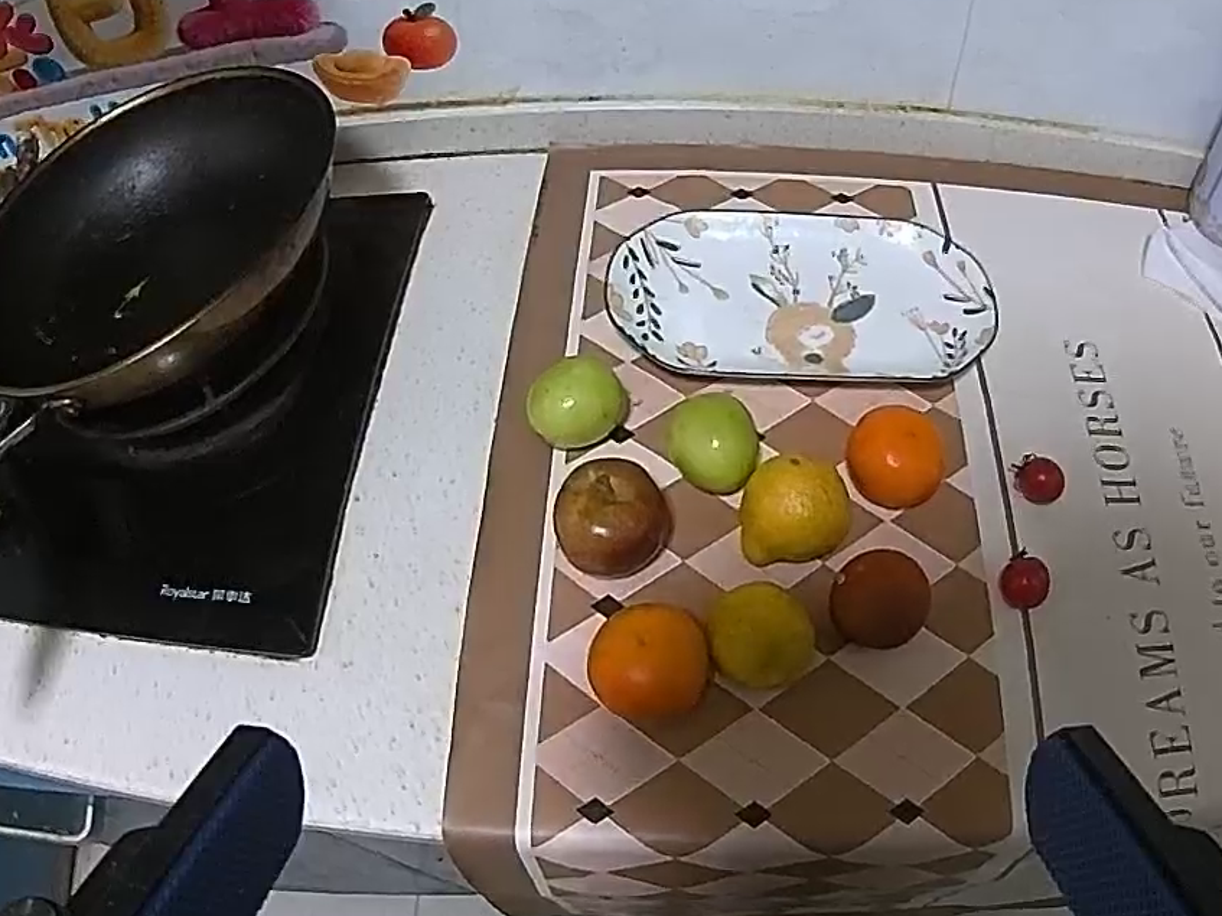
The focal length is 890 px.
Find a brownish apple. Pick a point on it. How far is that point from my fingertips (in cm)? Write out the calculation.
Where the fingertips would meet: at (657, 704), depth ≈ 13.1 cm
Brownish apple: at (611, 515), depth ≈ 48.4 cm
Forward = object depth - fingertip depth = 48.4 - 13.1 = 35.3 cm
Right of the fingertips ≈ -2.6 cm
Down from the fingertips ≈ -1.2 cm
Total distance = √(forward² + right² + down²) = √(35.3² + (-2.6)² + (-1.2)²) = 35.4 cm
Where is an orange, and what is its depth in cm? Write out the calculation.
Pixel: (895, 456)
Opposite edges: (892, 404), (899, 509)
Apparent size = √((899 - 892)² + (509 - 404)²) = 105 px
True size ≈ 6.4 cm
Depth = focal length · true size / apparent size = 890 · 6.4 / 105 = 54.2 cm
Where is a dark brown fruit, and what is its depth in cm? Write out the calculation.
Pixel: (880, 597)
Opposite edges: (828, 599), (931, 599)
Apparent size = 931 - 828 = 103 px
True size ≈ 5.8 cm
Depth = focal length · true size / apparent size = 890 · 5.8 / 103 = 50.1 cm
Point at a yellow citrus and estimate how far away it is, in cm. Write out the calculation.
Pixel: (762, 632)
Opposite edges: (749, 582), (775, 692)
Apparent size = √((775 - 749)² + (692 - 582)²) = 113 px
True size ≈ 6.0 cm
Depth = focal length · true size / apparent size = 890 · 6.0 / 113 = 47.3 cm
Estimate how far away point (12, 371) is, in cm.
48.2
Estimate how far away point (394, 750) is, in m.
0.47
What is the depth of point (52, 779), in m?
0.46
